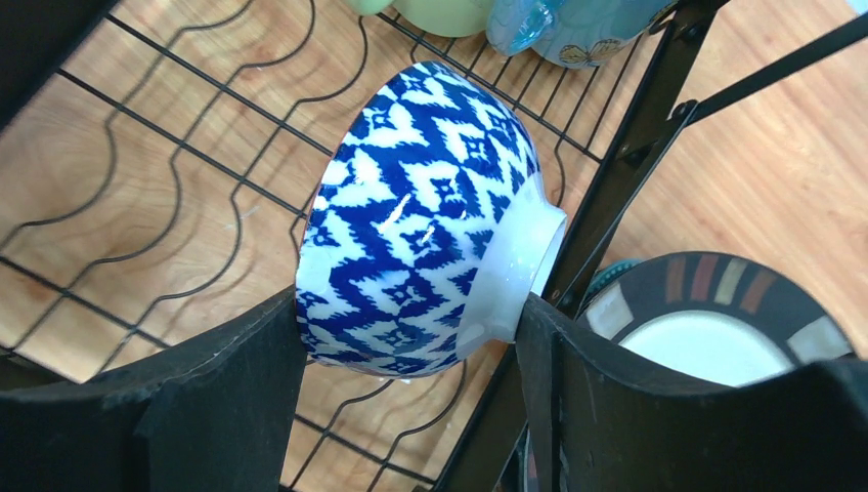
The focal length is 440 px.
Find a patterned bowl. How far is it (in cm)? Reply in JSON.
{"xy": [432, 240], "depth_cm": 11.2}
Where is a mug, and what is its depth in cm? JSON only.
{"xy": [576, 31], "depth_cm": 24.7}
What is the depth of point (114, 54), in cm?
24.3
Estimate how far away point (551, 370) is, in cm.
10.1
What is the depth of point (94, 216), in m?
0.234
